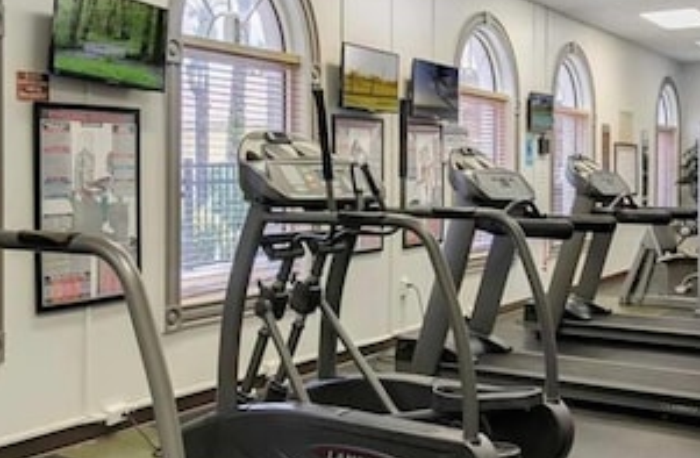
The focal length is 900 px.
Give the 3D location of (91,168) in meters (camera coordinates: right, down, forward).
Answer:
(-1.25, -0.29, 4.32)

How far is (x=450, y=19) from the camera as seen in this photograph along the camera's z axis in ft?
24.6

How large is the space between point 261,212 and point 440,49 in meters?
3.96

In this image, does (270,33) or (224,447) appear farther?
(270,33)

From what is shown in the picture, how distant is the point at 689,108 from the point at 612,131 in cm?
365

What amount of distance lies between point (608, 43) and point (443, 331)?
7380 millimetres

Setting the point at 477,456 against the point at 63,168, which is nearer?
the point at 477,456

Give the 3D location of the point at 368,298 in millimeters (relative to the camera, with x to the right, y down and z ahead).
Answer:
(126, 495, 6467)

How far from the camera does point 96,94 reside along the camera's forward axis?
4368mm

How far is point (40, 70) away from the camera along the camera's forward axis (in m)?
4.09

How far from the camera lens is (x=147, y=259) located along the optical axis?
4675 mm

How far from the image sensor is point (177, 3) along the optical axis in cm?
478

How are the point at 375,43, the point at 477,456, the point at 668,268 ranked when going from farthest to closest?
the point at 668,268
the point at 375,43
the point at 477,456

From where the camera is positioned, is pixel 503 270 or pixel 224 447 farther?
pixel 503 270

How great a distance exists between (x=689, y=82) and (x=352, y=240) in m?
11.4

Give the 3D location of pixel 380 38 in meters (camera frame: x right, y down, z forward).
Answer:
(0.21, -1.38, 6.54)

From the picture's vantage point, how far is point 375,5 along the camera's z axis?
6515 millimetres

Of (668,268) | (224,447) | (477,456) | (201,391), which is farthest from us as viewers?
(668,268)

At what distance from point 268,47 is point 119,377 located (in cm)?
234

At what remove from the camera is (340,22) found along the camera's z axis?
6.14 meters

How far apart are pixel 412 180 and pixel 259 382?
8.23 feet

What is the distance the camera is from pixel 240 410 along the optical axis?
3889mm

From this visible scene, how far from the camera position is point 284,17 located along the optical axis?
5.81 metres
